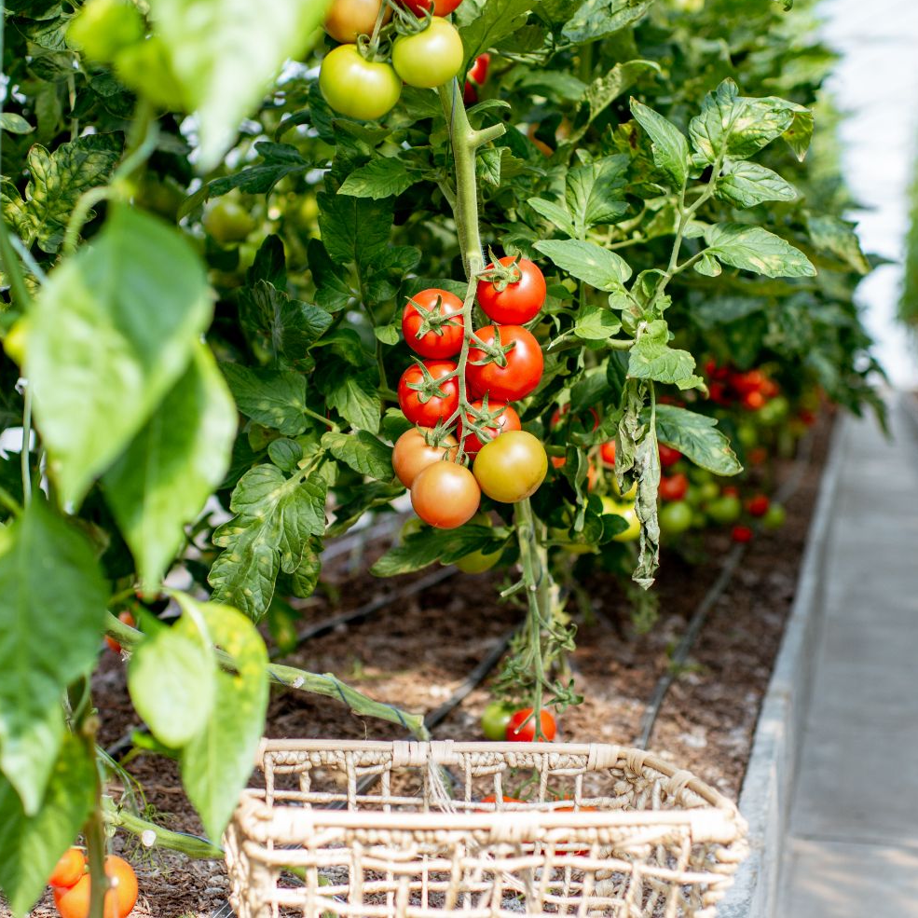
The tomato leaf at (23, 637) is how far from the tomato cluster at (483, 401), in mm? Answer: Around 427 mm.
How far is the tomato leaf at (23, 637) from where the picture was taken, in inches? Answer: It's about 26.6 in away.
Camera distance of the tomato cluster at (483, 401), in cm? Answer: Close to 101.8 cm.
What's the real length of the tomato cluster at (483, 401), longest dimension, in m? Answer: Around 0.190 m, longest side.
